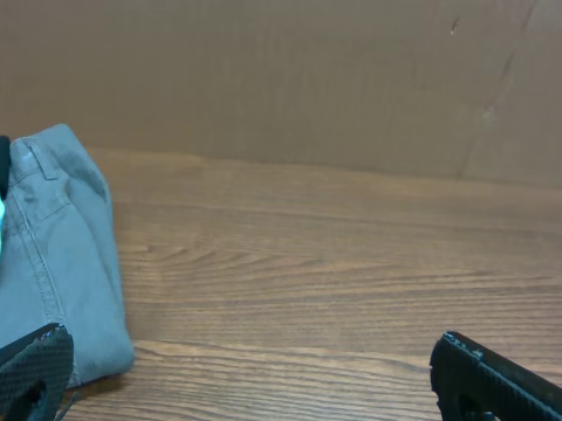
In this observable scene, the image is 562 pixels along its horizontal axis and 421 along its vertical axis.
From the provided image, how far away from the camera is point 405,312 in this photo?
14.03 inches

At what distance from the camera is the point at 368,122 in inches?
23.35

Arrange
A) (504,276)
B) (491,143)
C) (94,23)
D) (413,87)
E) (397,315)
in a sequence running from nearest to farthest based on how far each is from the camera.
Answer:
1. (397,315)
2. (504,276)
3. (94,23)
4. (413,87)
5. (491,143)

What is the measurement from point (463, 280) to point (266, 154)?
336 mm

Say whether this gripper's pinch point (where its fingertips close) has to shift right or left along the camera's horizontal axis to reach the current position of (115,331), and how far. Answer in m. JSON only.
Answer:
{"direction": "left", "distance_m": 0.101}

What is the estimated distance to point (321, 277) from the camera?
0.383m

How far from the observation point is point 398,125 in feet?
1.970

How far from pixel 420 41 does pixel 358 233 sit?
0.941 ft

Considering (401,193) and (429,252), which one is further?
(401,193)

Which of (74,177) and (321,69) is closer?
(74,177)

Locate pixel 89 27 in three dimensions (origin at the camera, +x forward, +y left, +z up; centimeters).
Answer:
(48.8, 25.5, 24.5)

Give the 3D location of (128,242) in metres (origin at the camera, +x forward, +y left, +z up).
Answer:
(0.387, 0.160, -0.034)

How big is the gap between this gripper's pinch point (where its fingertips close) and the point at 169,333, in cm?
22.5

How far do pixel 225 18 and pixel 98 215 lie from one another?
32.2 centimetres

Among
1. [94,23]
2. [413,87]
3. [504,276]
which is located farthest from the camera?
[413,87]

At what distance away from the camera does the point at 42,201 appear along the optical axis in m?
0.294

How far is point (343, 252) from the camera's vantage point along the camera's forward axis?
1.398 feet

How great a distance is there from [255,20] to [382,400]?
0.463 m

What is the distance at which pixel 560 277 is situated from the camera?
44.0 cm

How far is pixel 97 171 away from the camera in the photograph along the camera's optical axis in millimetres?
368

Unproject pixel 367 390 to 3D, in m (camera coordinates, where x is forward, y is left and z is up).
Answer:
(0.279, -0.062, -0.131)

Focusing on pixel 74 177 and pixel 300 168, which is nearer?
pixel 74 177

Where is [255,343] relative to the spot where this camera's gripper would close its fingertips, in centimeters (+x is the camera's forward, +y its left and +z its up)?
(20.5, 1.3, -7.1)

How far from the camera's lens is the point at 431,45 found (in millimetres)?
538

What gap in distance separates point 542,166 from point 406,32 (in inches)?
13.40

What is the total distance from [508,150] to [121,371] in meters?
0.649

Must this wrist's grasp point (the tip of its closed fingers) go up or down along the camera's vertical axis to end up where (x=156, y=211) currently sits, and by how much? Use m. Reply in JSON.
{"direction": "up", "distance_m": 0.033}
